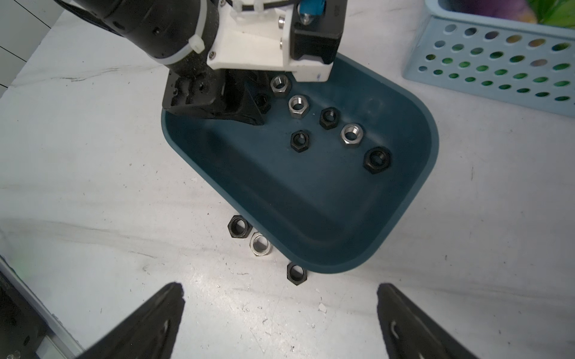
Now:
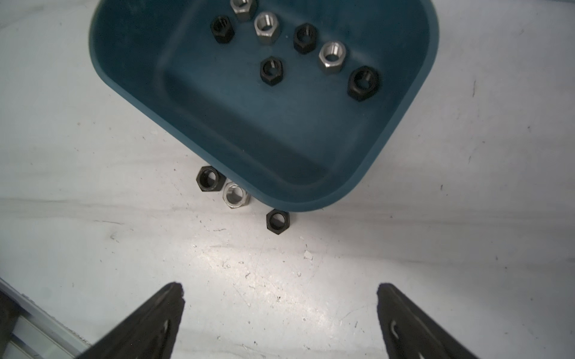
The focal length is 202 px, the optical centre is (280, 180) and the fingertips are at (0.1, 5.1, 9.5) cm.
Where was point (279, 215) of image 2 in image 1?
[298, 267]
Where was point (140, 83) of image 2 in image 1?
[189, 140]
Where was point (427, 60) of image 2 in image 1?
[431, 156]
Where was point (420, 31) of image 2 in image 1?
[423, 133]
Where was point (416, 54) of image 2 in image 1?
[422, 150]
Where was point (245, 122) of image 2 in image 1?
[274, 180]
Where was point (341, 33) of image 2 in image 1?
[359, 118]
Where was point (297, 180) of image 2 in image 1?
[316, 237]
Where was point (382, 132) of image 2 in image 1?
[397, 208]
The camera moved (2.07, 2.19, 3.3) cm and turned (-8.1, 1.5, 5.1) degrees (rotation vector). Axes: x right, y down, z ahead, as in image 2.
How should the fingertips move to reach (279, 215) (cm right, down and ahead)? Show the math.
Match in image 1: (298, 267)
Lens distortion: small
Without the rotation = (298, 267) rotated by (8.1, -1.5, -5.1) degrees = (298, 233)
Parallax in x = 298 − 279 = 19 px
Pixels from centre = 298 − 280 = 18 px
Depth = (focal length × move right − pixels from centre × move ahead) / parallax = (202 × 2.07 − 18 × 3.3) / 19 = (418.14 − 59.4) / 19 = 358.74 / 19 = 18.9 cm
Right of the camera ≈ -0.1 cm
Down from the camera ≈ 3.1 cm
From the fingertips = (right, down, depth) − fingertips = (-0.1, 3.1, 18.9) − (0.1, 5.1, 9.5) = (-0.2, -2.0, 9.4) cm
Between the fingers? no
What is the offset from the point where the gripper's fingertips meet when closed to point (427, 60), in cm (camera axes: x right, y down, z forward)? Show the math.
Match in image 1: (431, 156)
Lens distortion: small, but non-square pixels can throw off triangulation
Depth by eye ≈ 12.5 cm
Right of the camera ≈ 9.2 cm
Down from the camera ≈ -6.9 cm
From the fingertips = (right, down, depth) − fingertips = (9.2, -6.9, 12.5) − (0.1, 5.1, 9.5) = (9.1, -12.0, 3.0) cm
Between the fingers? no
